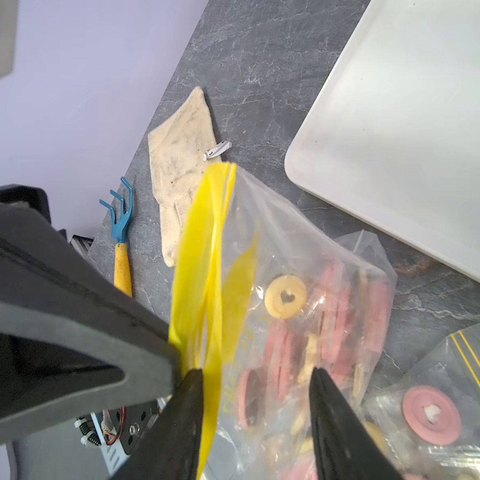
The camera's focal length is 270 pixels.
<question>does the gripper's pointing line pass within 5.1 cm of the beige glove at pixel (179, 167)
Reply YES or NO.</question>
<answer>NO</answer>
<question>How far do the arm's fingertips sit from the small rake at pixel (122, 232)?</question>
<answer>42.7 cm in a straight line.</answer>
<question>How far must you still advance to be level with the beige glove at pixel (179, 167)?</question>
<answer>Roughly 34.4 cm.</answer>
